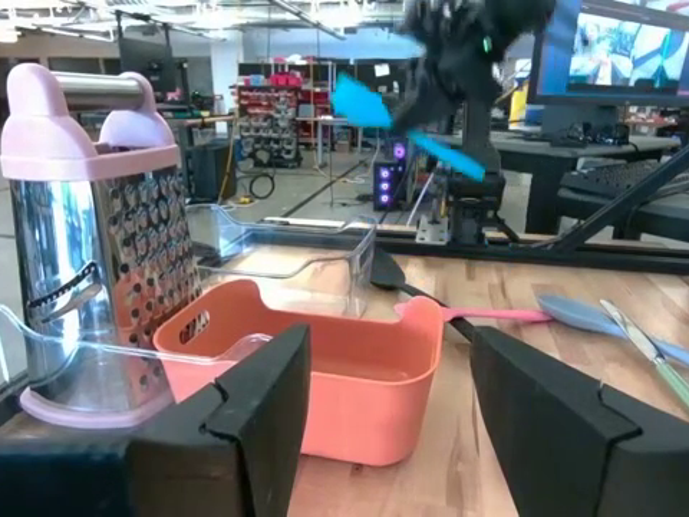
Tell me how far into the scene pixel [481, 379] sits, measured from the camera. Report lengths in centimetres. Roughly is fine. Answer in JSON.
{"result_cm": 10}
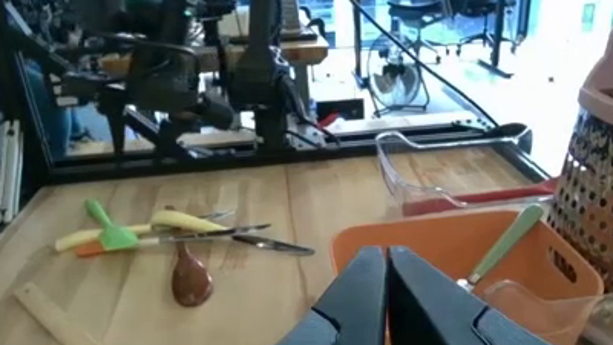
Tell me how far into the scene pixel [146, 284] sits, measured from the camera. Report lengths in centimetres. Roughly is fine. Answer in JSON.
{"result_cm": 54}
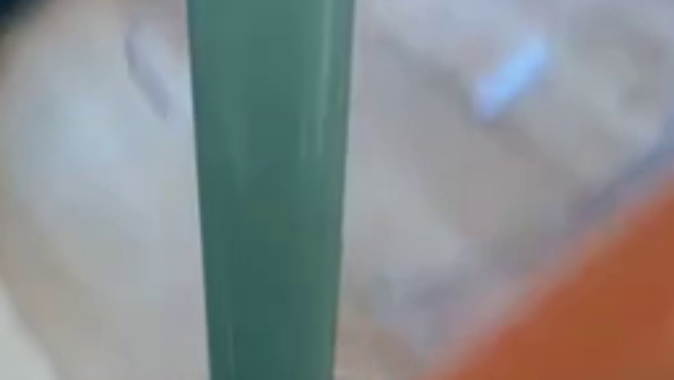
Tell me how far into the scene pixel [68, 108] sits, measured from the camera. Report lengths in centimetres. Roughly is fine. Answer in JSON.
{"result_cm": 45}
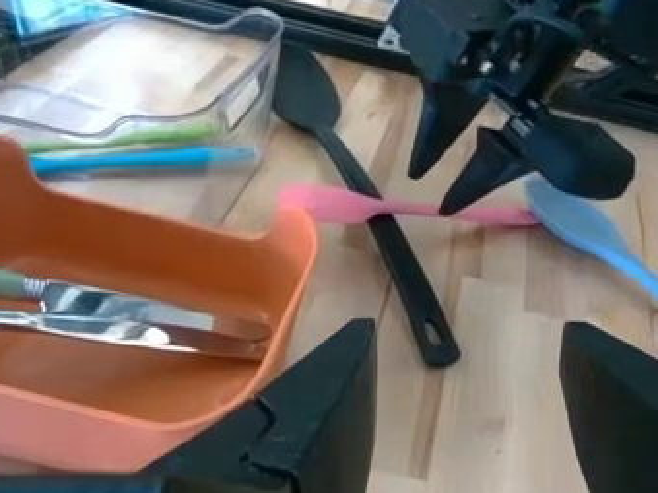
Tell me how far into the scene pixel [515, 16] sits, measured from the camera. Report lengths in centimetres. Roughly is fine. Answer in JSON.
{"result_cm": 31}
